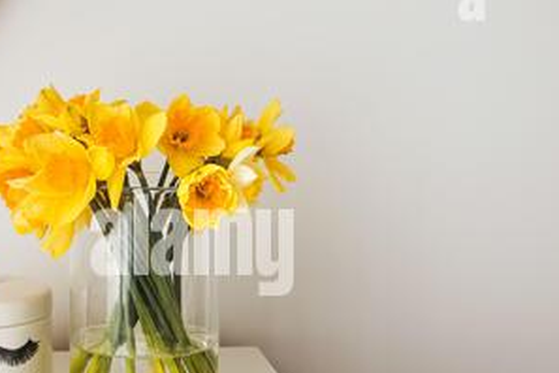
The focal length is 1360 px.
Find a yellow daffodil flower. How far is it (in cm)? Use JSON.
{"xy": [125, 136], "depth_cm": 107.6}
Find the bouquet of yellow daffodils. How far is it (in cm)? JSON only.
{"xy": [108, 179], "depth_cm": 106.9}
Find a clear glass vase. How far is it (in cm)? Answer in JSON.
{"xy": [142, 315], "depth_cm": 112.8}
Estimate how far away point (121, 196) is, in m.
1.107
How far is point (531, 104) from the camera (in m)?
1.385
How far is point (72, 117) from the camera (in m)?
1.085
